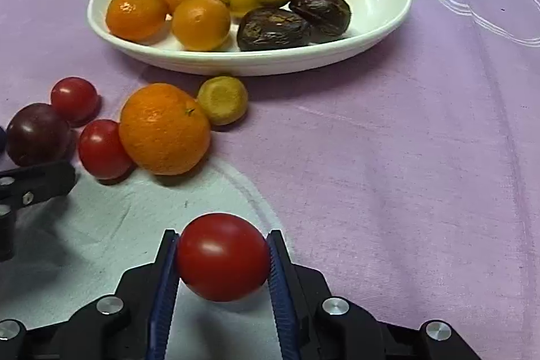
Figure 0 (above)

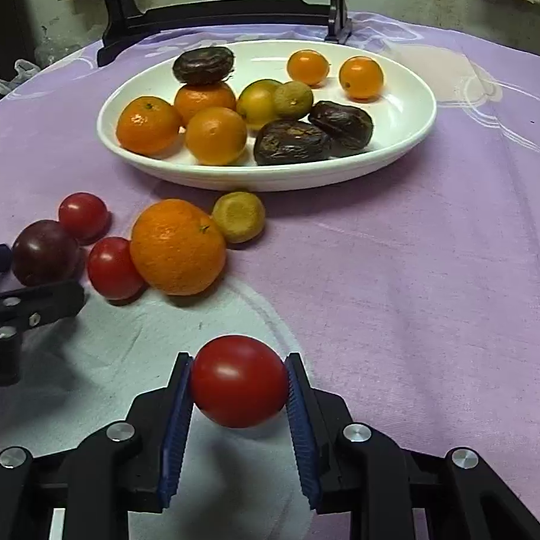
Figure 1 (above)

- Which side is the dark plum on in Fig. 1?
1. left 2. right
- 1
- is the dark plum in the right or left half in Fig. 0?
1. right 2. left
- 2
